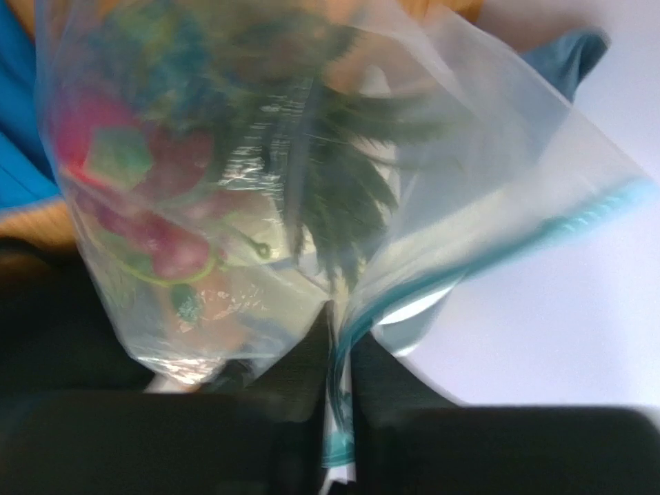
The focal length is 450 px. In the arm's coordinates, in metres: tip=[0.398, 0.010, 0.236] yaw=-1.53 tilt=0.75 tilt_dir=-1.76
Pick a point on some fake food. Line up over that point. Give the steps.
Fake food: pixel (144, 192)
Where the gripper would land: (80, 38)
Gap right in the picture ≈ -0.020 m (as if seen from straight overhead; perspective puts the point's pixel right of the landing spot)
Gap up in the picture ≈ -0.037 m
Picture right, in the arm's axes = (cos(yaw), sin(yaw)) = (cos(-1.53), sin(-1.53)) = (0.041, -0.999)
Picture up, in the arm's axes = (-sin(yaw), cos(yaw)) = (0.999, 0.041)
Move = gap right × picture right + gap up × picture up = -0.020 × (0.041, -0.999) + (-0.037) × (0.999, 0.041) = (-0.038, 0.018) m
New position = tip + move = (0.398, 0.010) + (-0.038, 0.018) = (0.360, 0.028) m
Length of the move = √((-0.038)² + 0.018²) = 0.042 m
Lined up to begin with (within 0.02 m)? 0.042 ≥ 0.02, so no
